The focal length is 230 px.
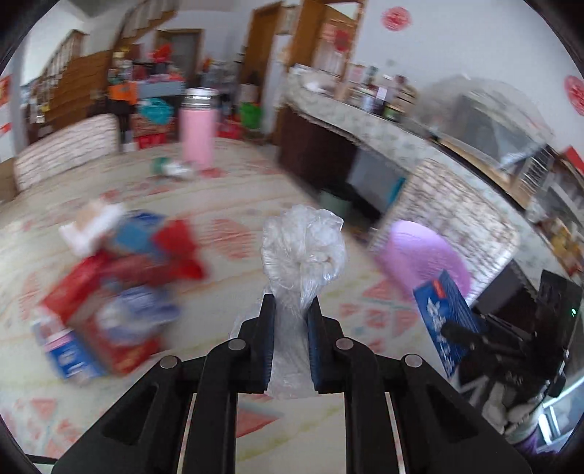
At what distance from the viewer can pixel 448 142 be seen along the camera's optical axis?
728 mm

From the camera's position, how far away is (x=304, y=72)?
4.302 feet

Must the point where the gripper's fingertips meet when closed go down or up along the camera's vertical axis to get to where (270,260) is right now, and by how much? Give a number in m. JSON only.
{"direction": "up", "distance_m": 0.026}

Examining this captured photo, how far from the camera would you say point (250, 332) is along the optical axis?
83 millimetres

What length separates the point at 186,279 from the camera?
26.2 centimetres

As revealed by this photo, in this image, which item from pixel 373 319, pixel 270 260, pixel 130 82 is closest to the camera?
pixel 270 260

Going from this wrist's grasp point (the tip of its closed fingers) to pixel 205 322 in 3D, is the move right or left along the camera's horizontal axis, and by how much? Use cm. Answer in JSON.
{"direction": "left", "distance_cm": 9.5}

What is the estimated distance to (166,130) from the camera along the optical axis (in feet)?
6.58

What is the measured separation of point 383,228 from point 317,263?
0.71 metres

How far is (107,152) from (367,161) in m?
1.75

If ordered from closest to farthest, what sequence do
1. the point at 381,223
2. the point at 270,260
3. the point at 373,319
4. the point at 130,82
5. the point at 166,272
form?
the point at 270,260
the point at 166,272
the point at 373,319
the point at 381,223
the point at 130,82

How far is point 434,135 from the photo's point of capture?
2.722 feet

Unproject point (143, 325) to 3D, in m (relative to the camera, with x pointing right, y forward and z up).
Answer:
(-0.134, 0.162, -0.075)

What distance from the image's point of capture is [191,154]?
418 mm

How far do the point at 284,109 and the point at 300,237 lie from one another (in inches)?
69.12

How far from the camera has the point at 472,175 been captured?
0.65 meters

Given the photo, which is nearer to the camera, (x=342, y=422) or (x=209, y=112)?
(x=342, y=422)

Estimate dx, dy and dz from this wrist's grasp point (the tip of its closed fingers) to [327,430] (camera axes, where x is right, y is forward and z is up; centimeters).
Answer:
(3.7, 3.2, -15.2)

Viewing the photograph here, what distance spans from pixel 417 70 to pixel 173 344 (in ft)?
6.06

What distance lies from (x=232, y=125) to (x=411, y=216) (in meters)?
2.46

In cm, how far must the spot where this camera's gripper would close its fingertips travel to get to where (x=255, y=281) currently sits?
16.0

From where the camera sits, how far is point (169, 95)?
1976mm

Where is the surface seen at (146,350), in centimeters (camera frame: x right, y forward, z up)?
(-13.9, 16.4, -10.4)

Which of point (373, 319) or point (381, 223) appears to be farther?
point (381, 223)

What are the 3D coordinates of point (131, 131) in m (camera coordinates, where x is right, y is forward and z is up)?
(-1.742, 1.767, 1.219)

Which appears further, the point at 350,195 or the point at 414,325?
the point at 350,195

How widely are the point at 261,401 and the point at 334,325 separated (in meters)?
0.16
